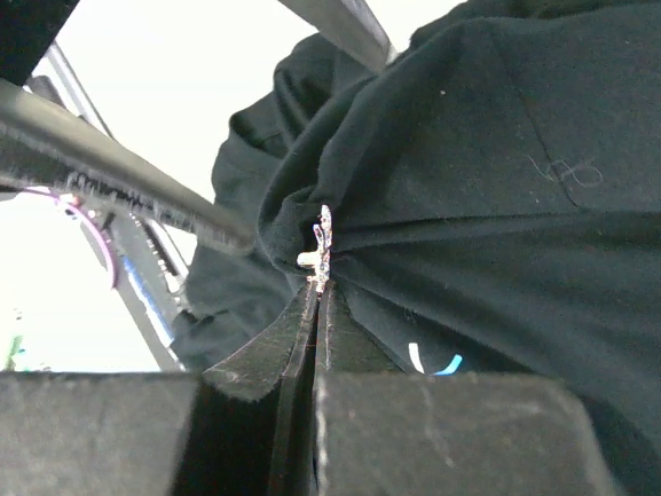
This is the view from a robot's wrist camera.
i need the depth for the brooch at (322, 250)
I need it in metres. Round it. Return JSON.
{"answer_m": 0.15}
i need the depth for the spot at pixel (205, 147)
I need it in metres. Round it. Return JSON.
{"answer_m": 0.38}
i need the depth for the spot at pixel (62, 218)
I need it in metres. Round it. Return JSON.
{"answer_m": 0.62}
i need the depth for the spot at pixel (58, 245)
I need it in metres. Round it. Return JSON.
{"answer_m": 0.65}
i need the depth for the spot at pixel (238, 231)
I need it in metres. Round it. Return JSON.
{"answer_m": 0.11}
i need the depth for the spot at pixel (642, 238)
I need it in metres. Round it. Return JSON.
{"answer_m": 0.18}
